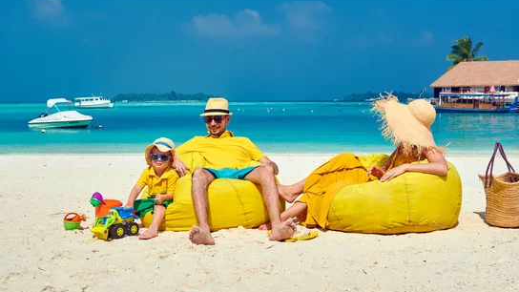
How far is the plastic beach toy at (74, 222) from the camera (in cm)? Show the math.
Endpoints: (63, 220), (86, 220)
True size ≈ 22.3 cm
Size in the image = 86 − 63 = 23 px
Focal length ≈ 540 px
Distance = focal length × true size ÷ size in the image = 540 × 22.3 ÷ 23 = 523.6 cm
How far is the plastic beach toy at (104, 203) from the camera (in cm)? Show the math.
Endpoints: (90, 204), (122, 204)
True size ≈ 32.4 cm
Size in the image = 122 − 90 = 32 px
Distance = focal length × true size ÷ size in the image = 540 × 32.4 ÷ 32 = 546.8 cm
